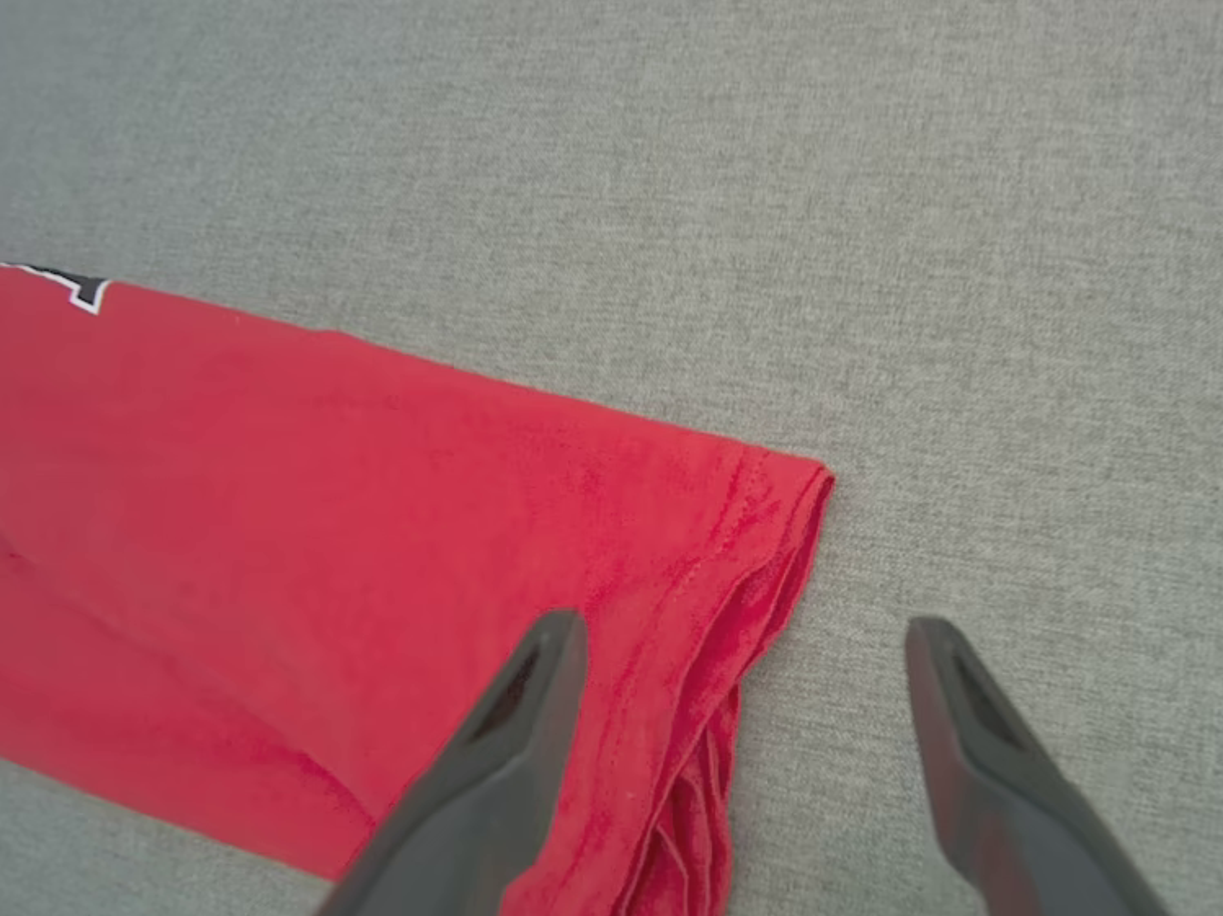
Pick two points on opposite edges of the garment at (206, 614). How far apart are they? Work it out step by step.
Physical span ≈ 14.4 cm
Endpoints: (151, 816), (287, 325)
Apparent span = √((287 - 151)² + (816 - 325)²) = 509 px
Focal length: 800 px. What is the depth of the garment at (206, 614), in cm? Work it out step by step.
Distance from the camera = focal length · physical span / apparent span = 800 · 14.4 / 509 = 22.6 cm
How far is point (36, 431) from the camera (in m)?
0.237
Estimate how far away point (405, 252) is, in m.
0.232
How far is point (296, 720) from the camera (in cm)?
20.4
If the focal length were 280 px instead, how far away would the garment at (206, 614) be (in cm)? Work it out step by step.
Distance from the camera = focal length · physical span / apparent span = 280 · 14.4 / 509 = 7.9 cm
